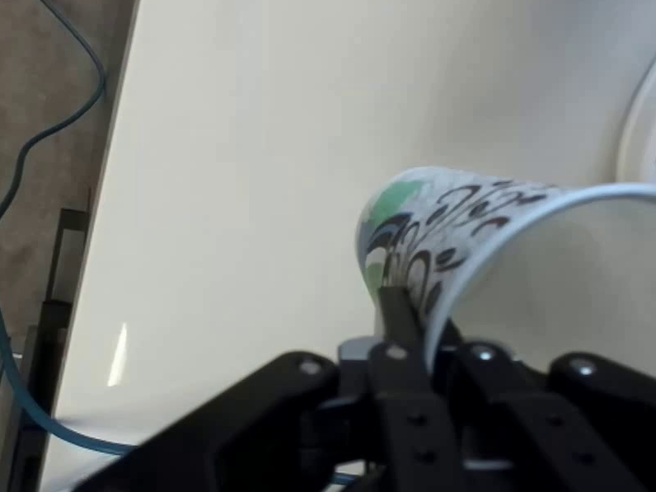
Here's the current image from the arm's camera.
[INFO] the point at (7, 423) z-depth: 100.5 centimeters.
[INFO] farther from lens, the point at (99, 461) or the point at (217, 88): The point at (99, 461).
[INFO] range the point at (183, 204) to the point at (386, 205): 20.8 centimeters.
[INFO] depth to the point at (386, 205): 20.4 centimeters.
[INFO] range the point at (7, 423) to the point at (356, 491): 110.5 centimeters.
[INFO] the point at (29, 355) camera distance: 112.8 centimeters.
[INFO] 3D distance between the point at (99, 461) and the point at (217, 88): 29.8 centimeters.
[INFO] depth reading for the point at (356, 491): 9.0 centimeters.
